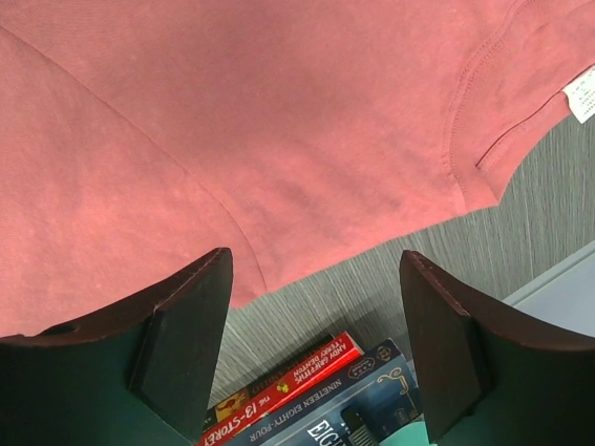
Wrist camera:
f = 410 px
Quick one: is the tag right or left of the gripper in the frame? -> right
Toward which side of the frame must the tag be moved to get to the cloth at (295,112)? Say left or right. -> left
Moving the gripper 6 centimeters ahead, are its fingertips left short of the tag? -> Yes
